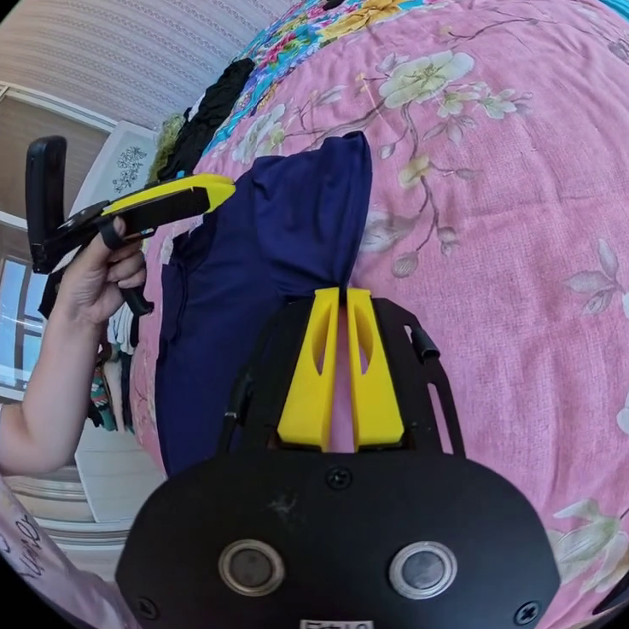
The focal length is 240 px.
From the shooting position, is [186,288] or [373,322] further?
[186,288]

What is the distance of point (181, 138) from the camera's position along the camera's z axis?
2.484 feet

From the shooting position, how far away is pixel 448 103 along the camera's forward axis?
0.424ft

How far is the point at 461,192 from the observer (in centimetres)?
12.8

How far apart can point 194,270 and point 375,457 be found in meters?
0.444

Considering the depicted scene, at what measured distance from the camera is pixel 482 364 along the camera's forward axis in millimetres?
113

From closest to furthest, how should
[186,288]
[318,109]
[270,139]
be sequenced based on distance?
[318,109], [270,139], [186,288]

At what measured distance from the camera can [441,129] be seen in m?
0.135

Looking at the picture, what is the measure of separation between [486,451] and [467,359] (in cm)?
5.7

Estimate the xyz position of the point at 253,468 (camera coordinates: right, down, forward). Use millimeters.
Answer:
(-15, 37, 50)

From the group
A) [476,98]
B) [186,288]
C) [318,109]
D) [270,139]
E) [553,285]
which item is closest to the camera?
[553,285]

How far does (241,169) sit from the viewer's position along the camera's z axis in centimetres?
33.9

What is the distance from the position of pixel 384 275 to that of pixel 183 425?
16.71 inches

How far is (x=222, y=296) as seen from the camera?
1.052 feet

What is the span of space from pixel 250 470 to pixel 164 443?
0.580m

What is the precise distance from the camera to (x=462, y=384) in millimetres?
119

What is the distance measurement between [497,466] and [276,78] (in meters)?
0.705

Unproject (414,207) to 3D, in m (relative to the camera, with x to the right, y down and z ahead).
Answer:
(0.072, -0.077, 0.152)

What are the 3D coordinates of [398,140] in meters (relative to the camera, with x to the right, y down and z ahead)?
(0.070, -0.149, 0.162)

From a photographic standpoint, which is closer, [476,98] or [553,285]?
[553,285]

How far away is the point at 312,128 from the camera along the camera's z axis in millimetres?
232

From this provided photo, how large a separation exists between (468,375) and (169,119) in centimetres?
154.7
